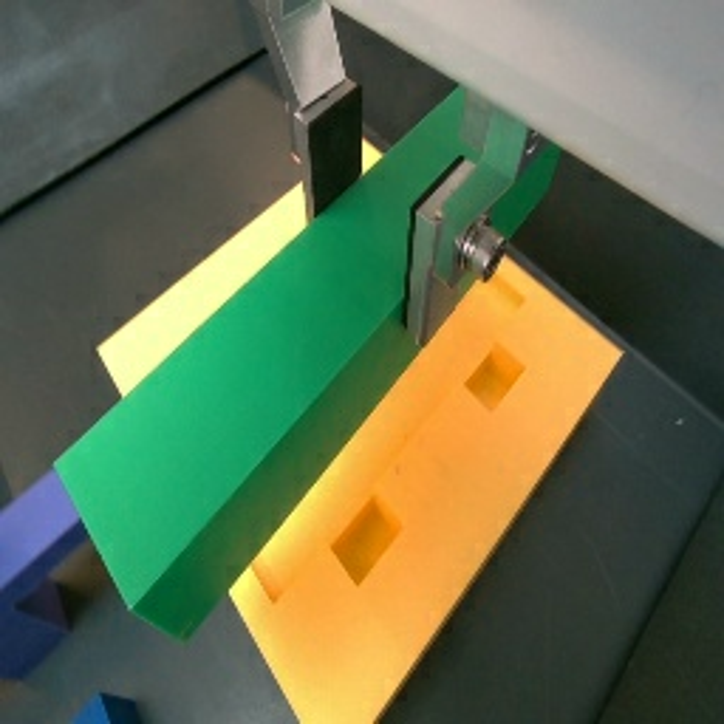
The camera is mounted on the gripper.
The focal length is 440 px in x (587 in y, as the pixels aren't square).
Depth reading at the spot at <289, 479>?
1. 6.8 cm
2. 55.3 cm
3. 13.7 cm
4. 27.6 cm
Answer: 3. 13.7 cm
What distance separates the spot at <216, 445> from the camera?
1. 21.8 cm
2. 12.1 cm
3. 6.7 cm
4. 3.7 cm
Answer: 2. 12.1 cm
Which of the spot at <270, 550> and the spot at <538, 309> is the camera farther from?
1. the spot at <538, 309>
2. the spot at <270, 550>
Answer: 1. the spot at <538, 309>
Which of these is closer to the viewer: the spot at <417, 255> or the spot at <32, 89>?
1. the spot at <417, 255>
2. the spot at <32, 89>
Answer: 1. the spot at <417, 255>
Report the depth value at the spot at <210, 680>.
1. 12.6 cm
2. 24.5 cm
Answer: 2. 24.5 cm
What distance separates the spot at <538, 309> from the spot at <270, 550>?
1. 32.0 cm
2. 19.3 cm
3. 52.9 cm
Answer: 2. 19.3 cm
